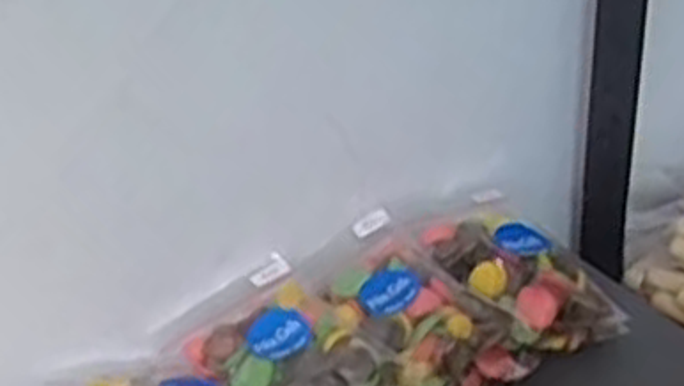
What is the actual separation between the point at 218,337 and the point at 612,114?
0.783ft

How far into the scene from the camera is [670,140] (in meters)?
0.79

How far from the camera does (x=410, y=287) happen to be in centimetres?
54.1

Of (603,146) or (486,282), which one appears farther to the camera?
(603,146)

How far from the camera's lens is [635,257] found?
645 mm

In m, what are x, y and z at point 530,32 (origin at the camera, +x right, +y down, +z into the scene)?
(0.102, -0.086, 0.611)

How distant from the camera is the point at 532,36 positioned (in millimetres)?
612

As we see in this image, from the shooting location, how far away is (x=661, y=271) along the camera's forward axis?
63.6 cm

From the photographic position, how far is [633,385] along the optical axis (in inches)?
21.43

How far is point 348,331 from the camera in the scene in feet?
1.70

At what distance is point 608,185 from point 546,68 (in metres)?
0.07

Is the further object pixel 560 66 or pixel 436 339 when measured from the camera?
pixel 560 66

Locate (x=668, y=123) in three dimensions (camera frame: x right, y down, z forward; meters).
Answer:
(0.227, -0.049, 0.784)

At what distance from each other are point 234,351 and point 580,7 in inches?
9.79

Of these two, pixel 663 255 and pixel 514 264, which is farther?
pixel 663 255

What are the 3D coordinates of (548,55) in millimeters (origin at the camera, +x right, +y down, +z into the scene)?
(112, -75, 615)

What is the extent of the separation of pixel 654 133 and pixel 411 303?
0.34 m

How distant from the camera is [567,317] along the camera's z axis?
21.49 inches

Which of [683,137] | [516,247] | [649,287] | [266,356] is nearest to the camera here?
[266,356]

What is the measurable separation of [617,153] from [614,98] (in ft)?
0.10

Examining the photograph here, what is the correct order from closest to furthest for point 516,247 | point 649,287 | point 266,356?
1. point 266,356
2. point 516,247
3. point 649,287

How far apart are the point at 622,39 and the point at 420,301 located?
0.17 meters

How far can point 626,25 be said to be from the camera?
0.57m
